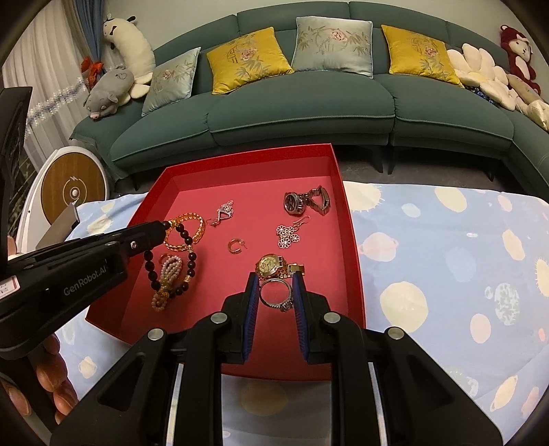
Operator: Depth to the spot at pixel (150, 236), please.
Robot: 5.0 inches.
Operator: what depth is the spot at pixel (280, 375) at
Robot: 5.0 inches.
Operator: Camera-to-spot at pixel (298, 255) range?
Robot: 7.9 inches.
Operator: Depth estimate for the spot at pixel (309, 227), please.
Robot: 8.7 inches.
Operator: how far away is the spot at pixel (193, 345) from the camera in this shot
Robot: 2.4 inches.
Operator: Is the camera more than 24 inches away from the spot at pixel (196, 190)?
Robot: No.
